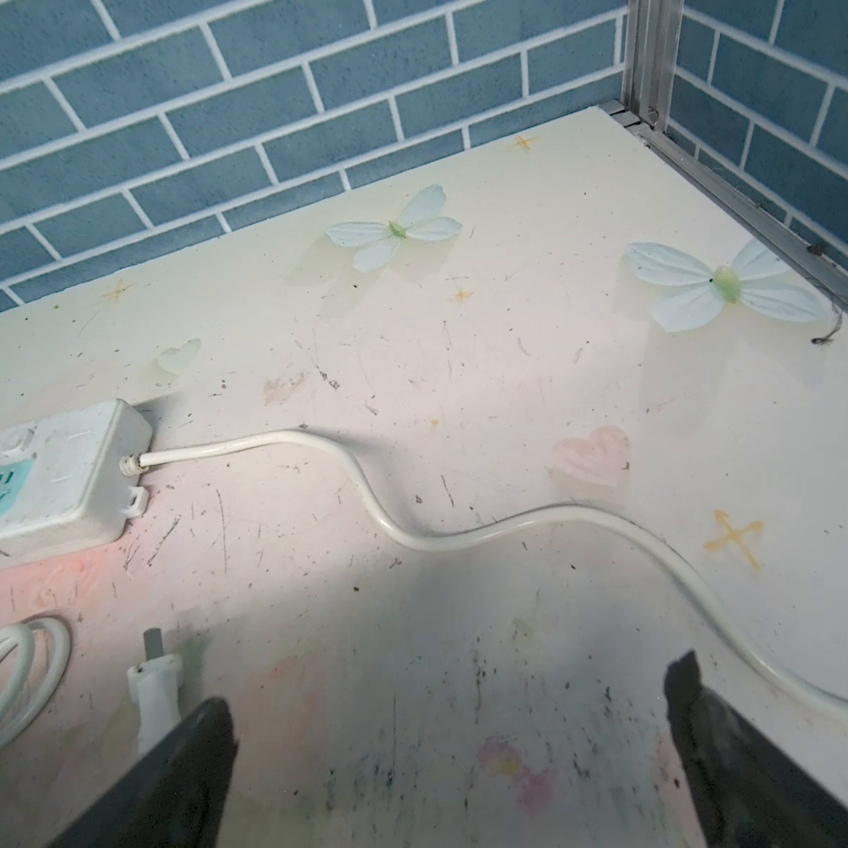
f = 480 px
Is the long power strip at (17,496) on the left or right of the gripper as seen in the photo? Going by the photo, left.
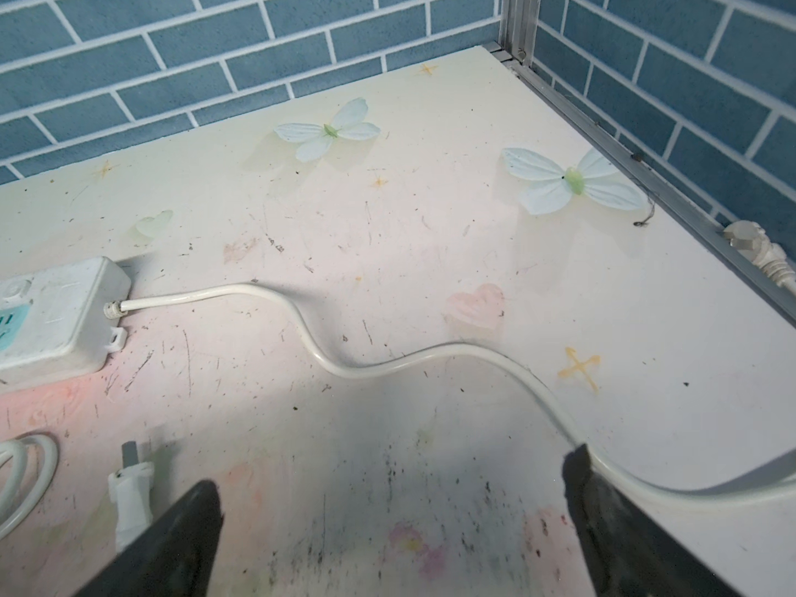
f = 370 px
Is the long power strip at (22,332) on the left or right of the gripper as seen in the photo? Going by the photo, left.
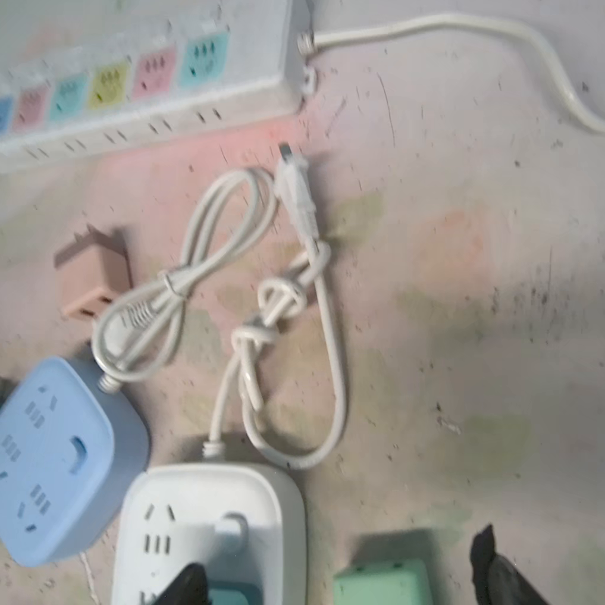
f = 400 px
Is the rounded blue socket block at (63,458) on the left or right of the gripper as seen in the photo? Going by the photo, left.
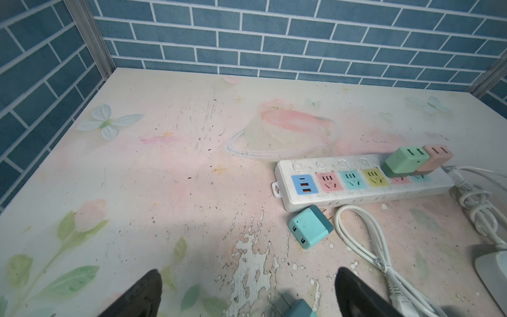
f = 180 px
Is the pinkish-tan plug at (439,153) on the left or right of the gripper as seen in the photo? Going by the photo, right.
